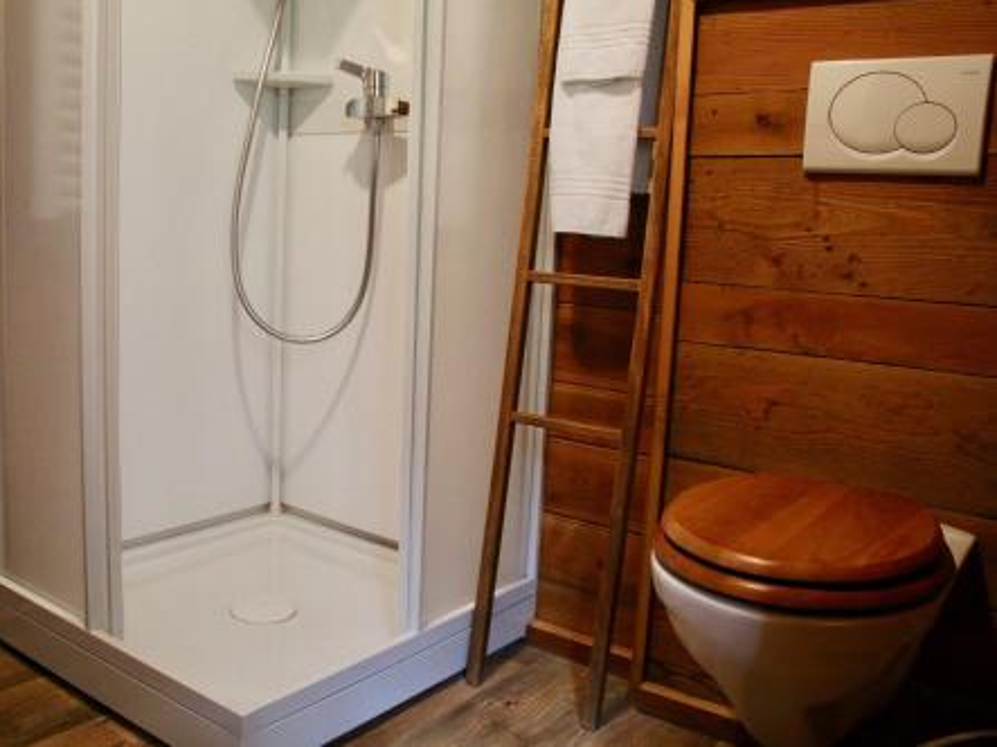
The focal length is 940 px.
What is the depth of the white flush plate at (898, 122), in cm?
148.4
